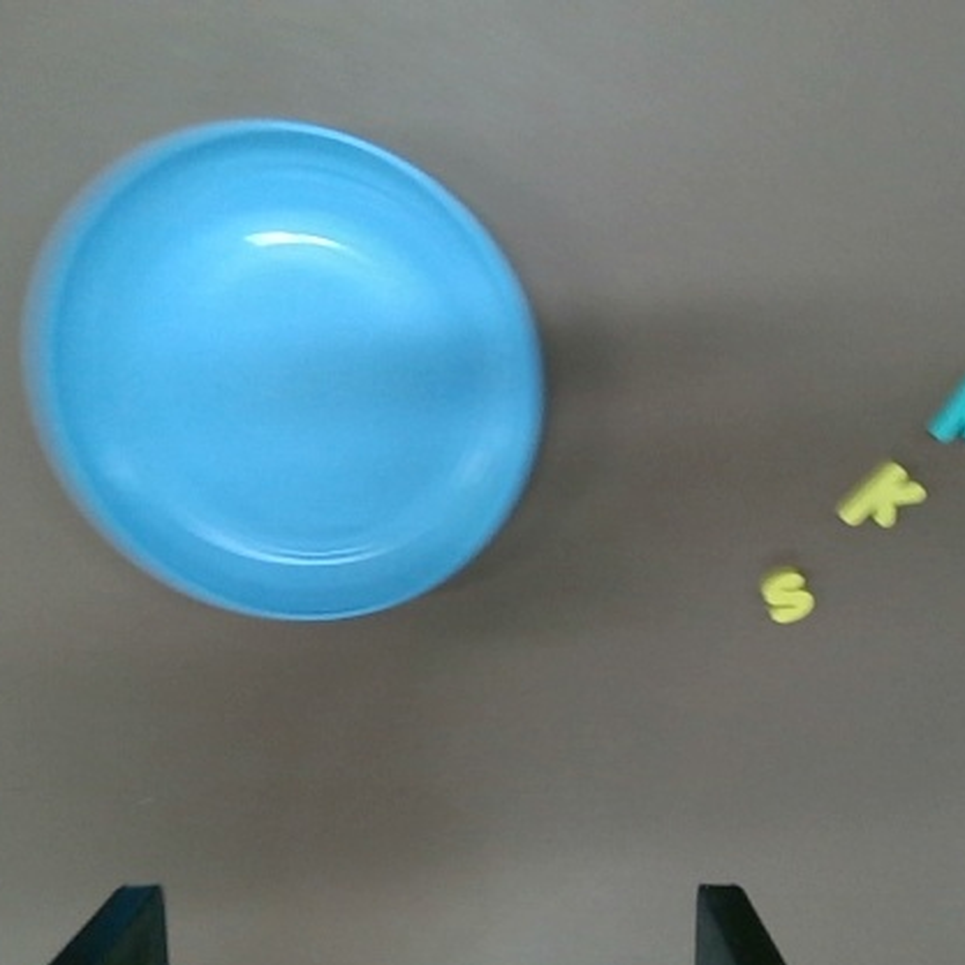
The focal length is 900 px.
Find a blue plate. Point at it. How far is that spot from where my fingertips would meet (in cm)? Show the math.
Where the fingertips would meet: pixel (434, 904), depth ≈ 16.4 cm
Blue plate: pixel (285, 352), depth ≈ 36.7 cm
Ahead = object depth - fingertip depth = 36.7 - 16.4 = 20.3 cm
Right of the fingertips ≈ -7.4 cm
Down from the fingertips ≈ -14.9 cm
Distance = √(ahead² + right² + down²) = √(20.3² + (-7.4)² + (-14.9)²) = 26.2 cm
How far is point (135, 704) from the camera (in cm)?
43.5
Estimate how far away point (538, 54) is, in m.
0.334
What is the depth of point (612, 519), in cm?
40.5
